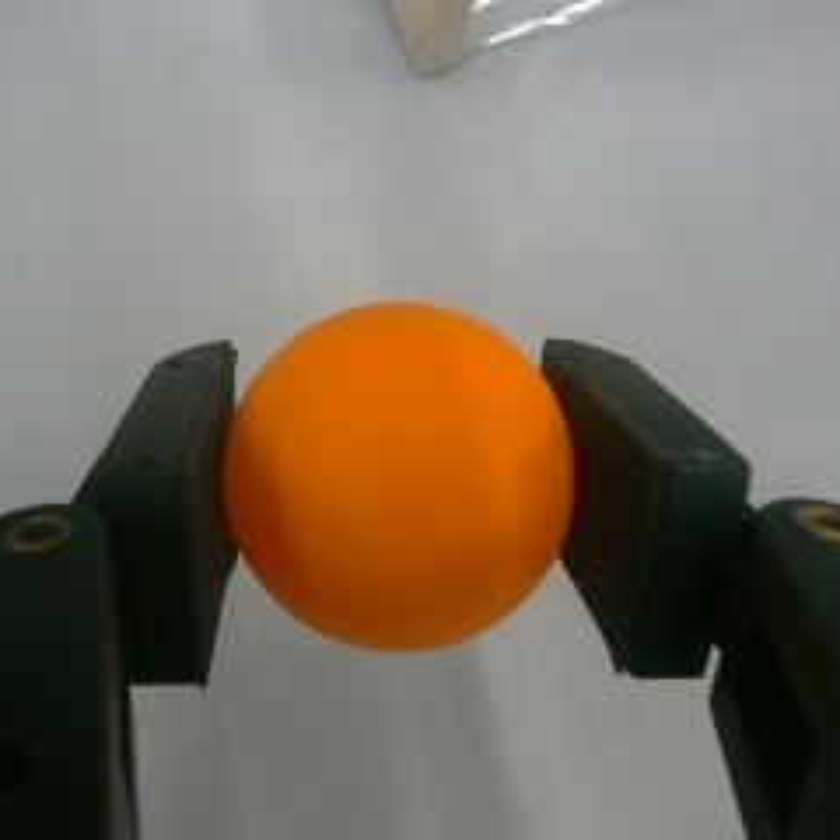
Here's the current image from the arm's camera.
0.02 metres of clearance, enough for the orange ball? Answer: nope
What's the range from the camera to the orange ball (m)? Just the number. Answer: 0.087
